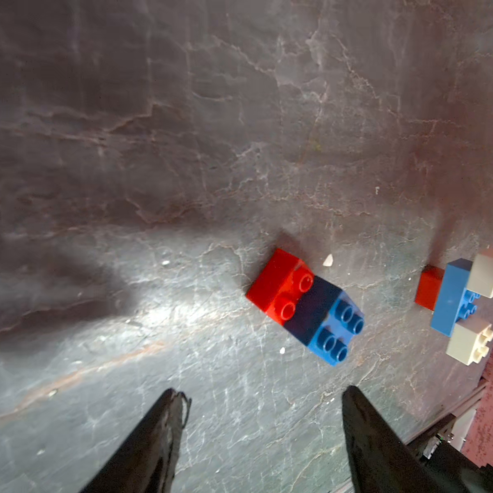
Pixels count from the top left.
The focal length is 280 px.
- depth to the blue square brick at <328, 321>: 5.3 in
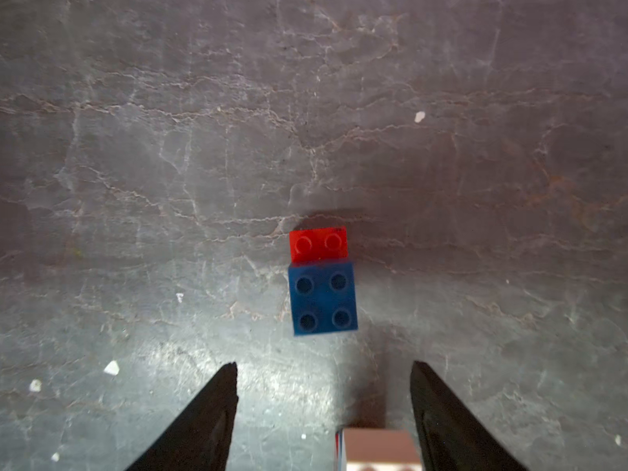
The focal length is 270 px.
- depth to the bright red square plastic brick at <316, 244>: 5.7 in
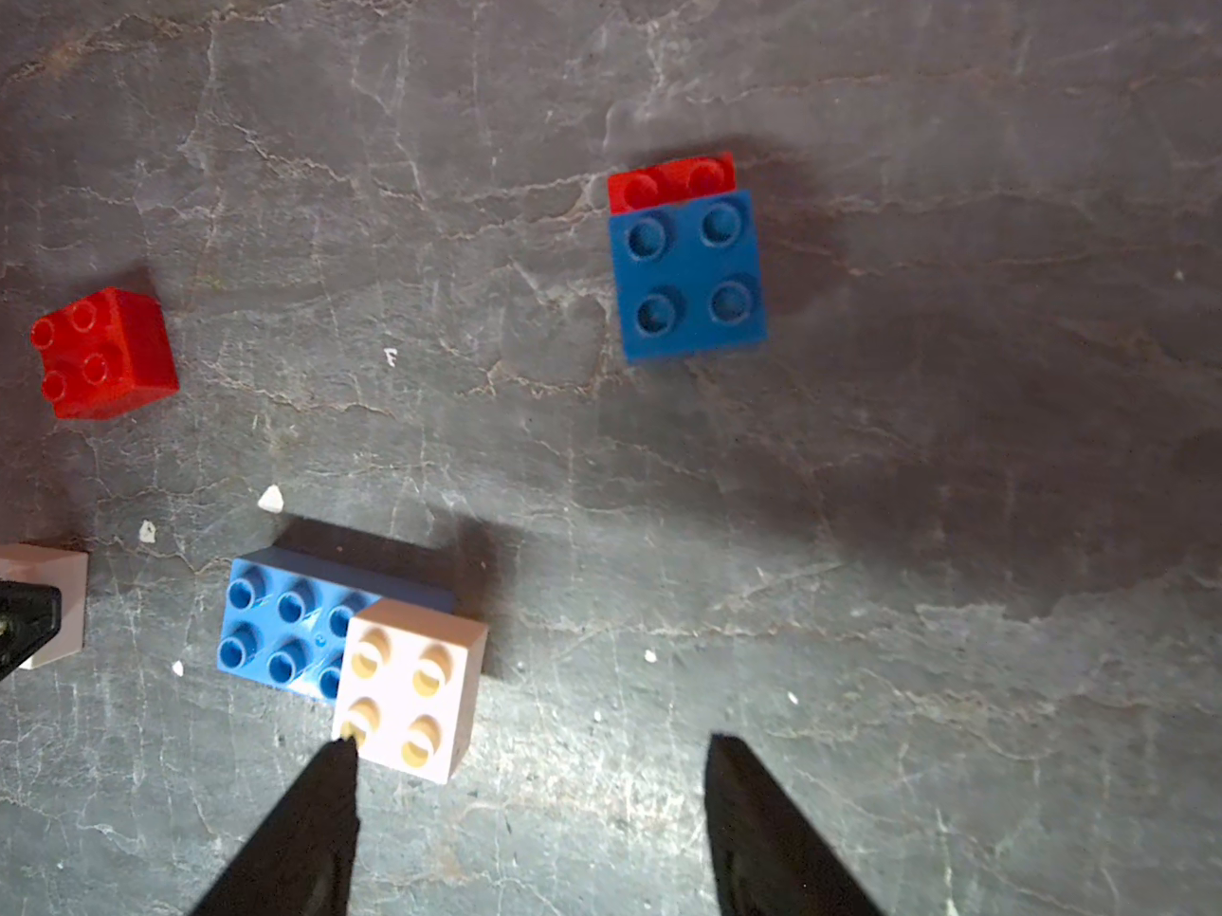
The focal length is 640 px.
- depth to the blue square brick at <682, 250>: 5.6 in
